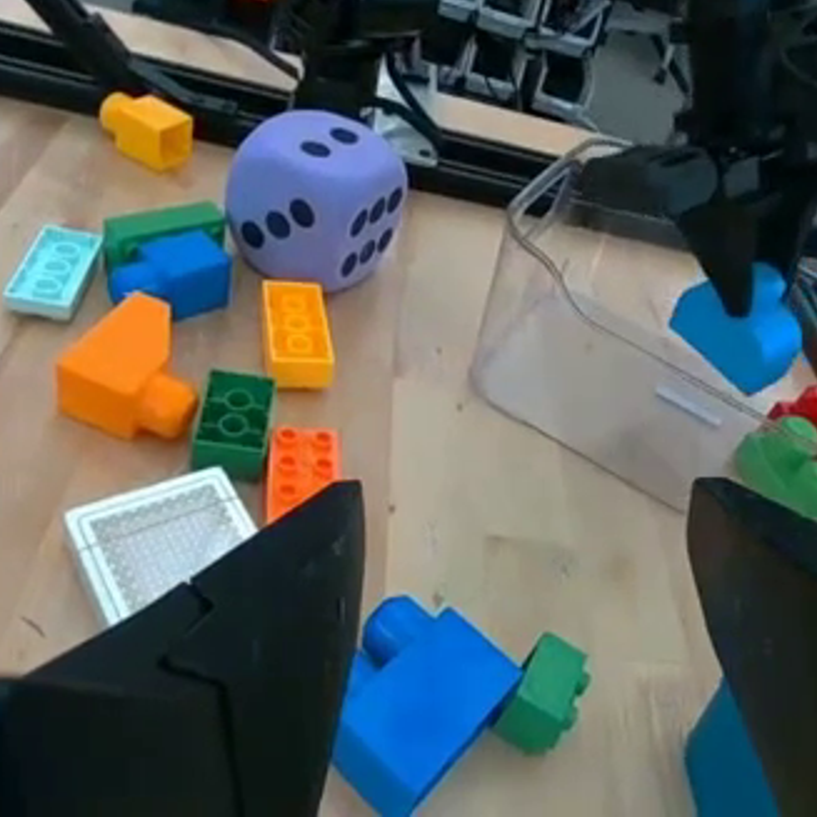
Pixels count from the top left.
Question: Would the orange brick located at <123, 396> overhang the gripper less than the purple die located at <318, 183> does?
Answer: yes

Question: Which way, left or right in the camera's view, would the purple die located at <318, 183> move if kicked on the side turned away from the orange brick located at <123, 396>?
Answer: left

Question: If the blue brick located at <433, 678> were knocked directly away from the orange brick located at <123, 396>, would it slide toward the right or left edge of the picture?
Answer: right

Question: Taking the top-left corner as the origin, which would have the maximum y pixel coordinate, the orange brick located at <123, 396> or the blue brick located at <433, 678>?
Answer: the blue brick

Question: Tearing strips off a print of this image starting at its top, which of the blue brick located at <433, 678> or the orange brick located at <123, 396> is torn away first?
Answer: the orange brick

